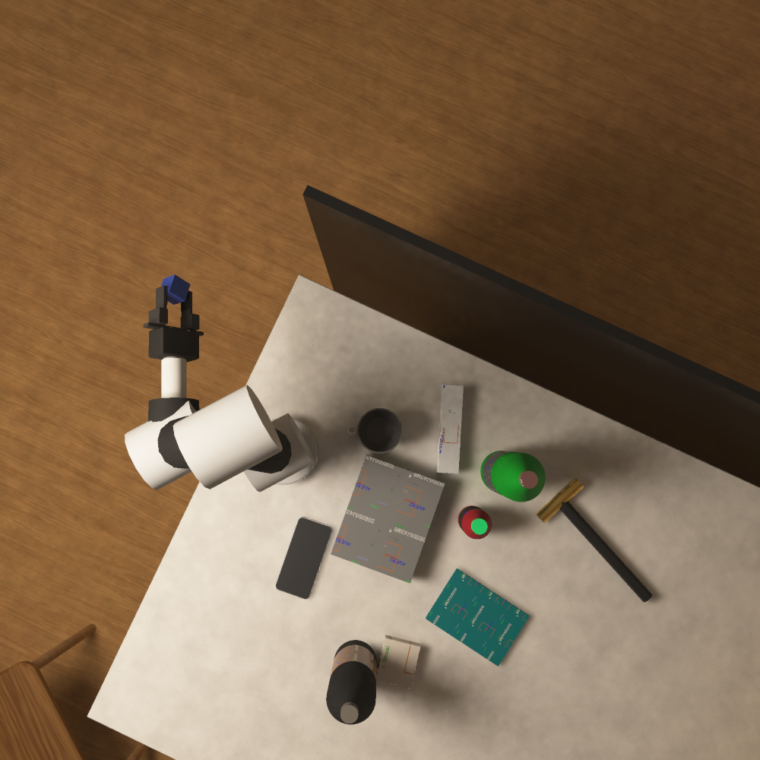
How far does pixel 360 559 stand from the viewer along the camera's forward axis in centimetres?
159.5

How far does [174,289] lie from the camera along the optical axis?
131.5 cm

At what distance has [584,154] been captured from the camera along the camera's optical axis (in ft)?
8.485

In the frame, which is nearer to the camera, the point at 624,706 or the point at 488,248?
the point at 624,706

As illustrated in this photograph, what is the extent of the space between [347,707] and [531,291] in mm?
784

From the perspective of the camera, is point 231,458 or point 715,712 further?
point 715,712

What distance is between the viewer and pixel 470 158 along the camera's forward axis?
101.80 inches

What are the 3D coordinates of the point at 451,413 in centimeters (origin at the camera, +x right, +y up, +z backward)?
(14.6, -6.8, -163.3)

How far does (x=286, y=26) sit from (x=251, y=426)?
1.977 meters

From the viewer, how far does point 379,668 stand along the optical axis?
1.606 m

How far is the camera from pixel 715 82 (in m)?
2.603

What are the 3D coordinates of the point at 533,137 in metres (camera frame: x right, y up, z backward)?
(0.498, 0.790, -2.591)

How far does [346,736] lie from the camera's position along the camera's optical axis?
5.326 ft

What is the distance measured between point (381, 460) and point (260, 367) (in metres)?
0.326

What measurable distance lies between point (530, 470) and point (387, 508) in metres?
0.351

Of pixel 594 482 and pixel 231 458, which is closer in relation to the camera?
pixel 231 458

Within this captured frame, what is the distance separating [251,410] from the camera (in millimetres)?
1076
